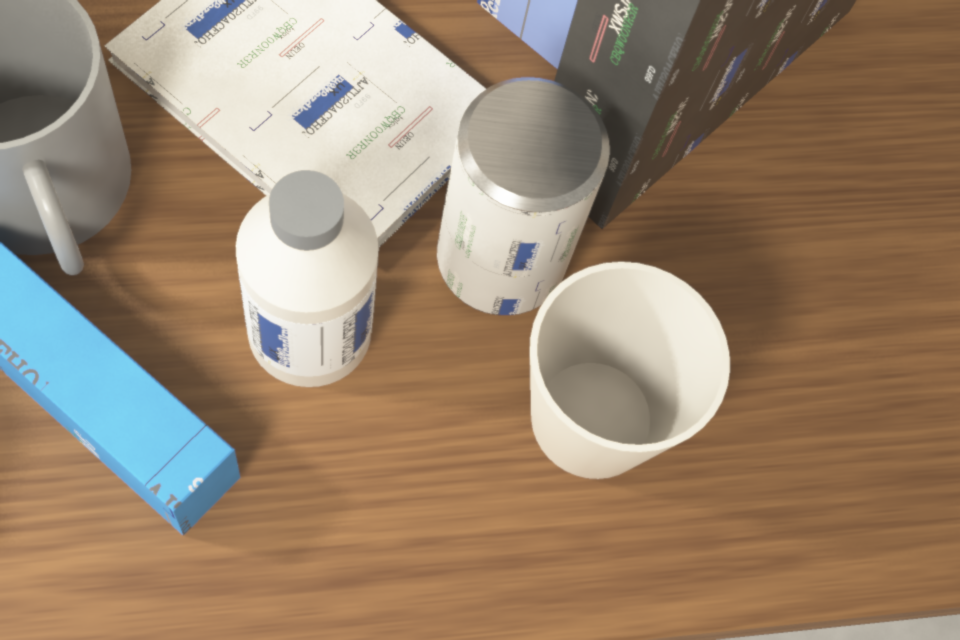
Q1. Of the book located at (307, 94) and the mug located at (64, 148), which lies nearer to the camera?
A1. the mug

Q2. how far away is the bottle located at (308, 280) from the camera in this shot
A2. 21.8 inches

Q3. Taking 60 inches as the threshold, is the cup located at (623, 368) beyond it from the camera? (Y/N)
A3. N

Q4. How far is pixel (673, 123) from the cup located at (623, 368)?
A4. 4.8 inches

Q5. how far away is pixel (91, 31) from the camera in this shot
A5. 23.3 inches

